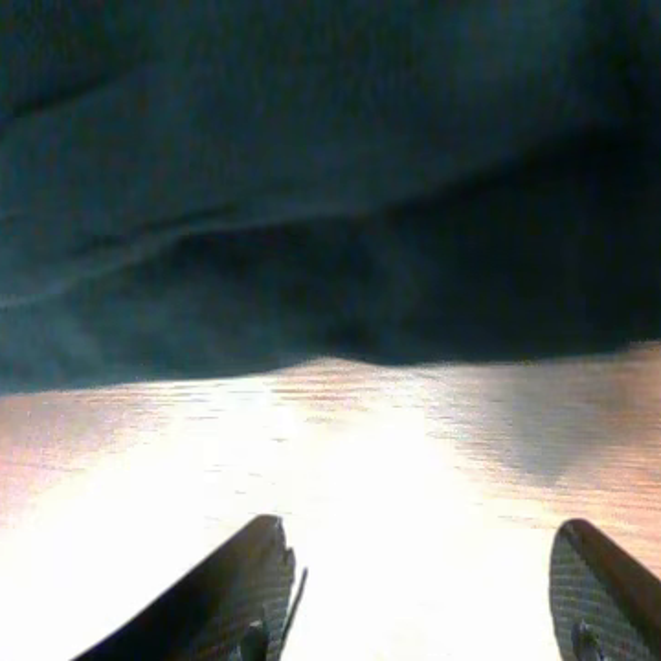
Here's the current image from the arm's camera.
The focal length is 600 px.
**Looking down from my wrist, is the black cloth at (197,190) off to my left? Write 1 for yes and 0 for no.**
1

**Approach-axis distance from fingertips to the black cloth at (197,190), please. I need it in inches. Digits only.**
0.8

